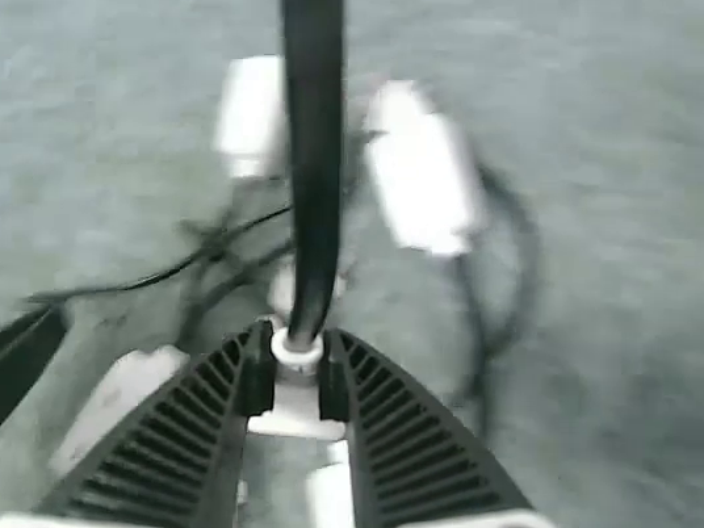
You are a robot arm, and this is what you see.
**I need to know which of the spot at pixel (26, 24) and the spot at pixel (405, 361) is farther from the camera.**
The spot at pixel (26, 24).

